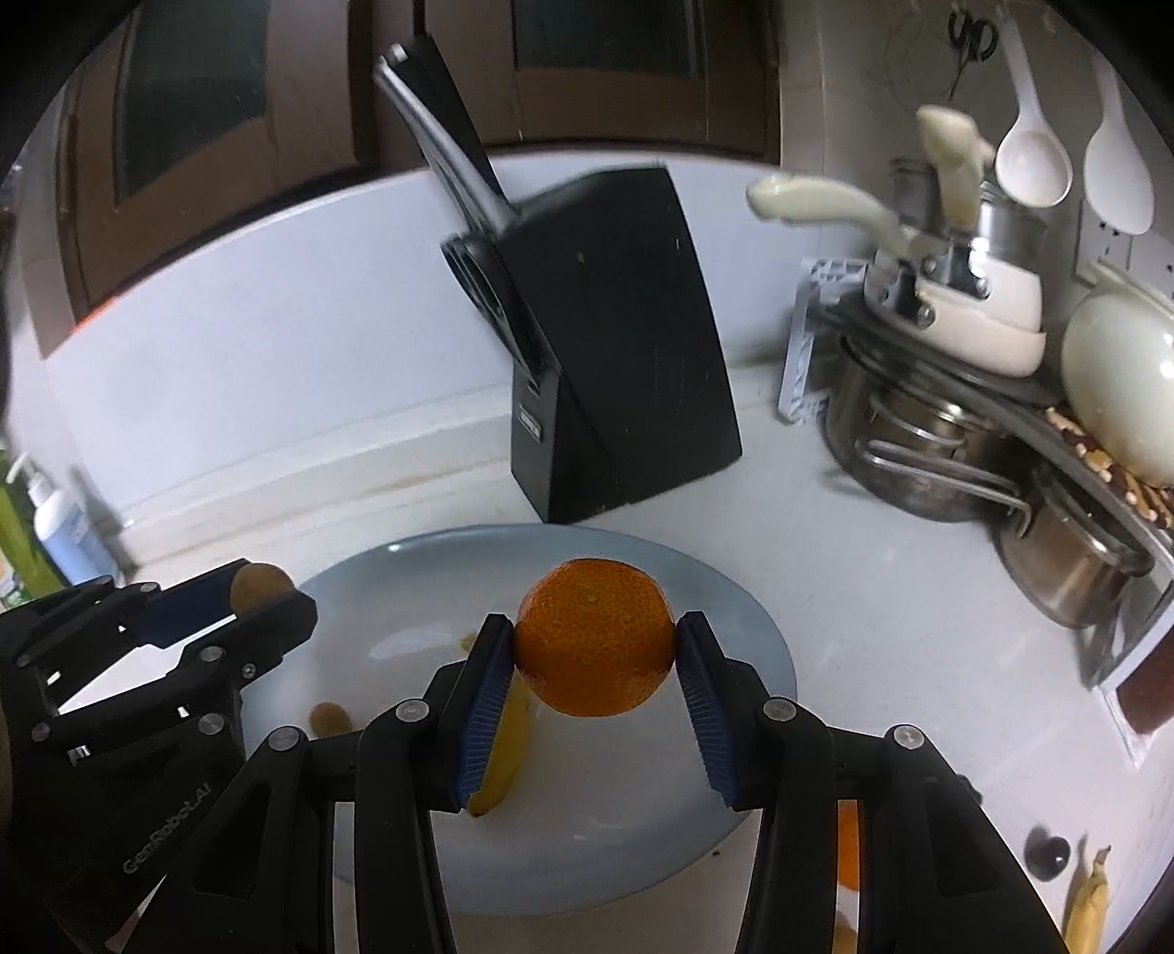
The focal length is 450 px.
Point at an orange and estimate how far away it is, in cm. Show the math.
Location: (593, 634)
Opposite edges: (514, 637), (674, 637)
Size in pixels = 674 - 514 = 160 px
Physical size ≈ 4.2 cm
Depth = focal length * physical size / size in pixels = 450 * 4.2 / 160 = 11.8 cm
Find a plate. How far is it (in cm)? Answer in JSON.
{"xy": [609, 806], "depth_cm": 17.1}
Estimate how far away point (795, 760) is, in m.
0.061
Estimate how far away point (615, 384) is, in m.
0.264
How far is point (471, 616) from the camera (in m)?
0.256
